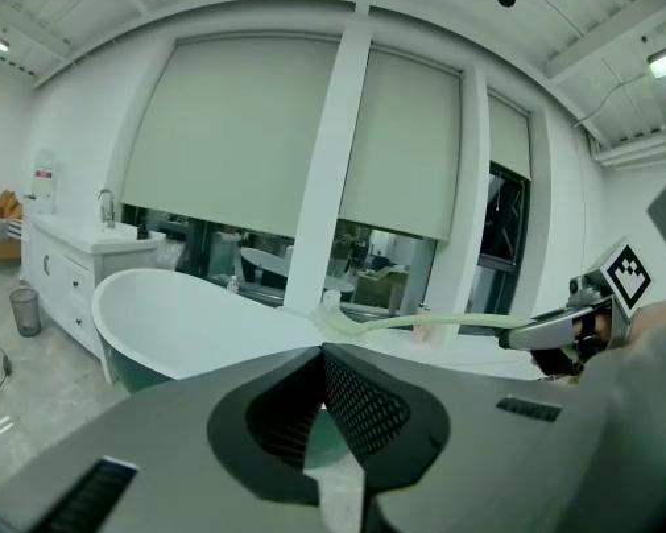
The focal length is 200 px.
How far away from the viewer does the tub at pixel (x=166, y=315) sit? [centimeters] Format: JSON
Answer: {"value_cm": 78.5}
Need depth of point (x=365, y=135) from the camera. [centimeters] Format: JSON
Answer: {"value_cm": 109.4}
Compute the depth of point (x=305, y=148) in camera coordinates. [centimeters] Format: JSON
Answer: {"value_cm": 107.2}
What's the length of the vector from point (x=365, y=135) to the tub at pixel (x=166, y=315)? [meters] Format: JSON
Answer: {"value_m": 1.517}
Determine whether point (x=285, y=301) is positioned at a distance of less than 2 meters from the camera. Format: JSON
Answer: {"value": true}
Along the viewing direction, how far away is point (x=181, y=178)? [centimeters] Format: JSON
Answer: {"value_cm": 105.3}
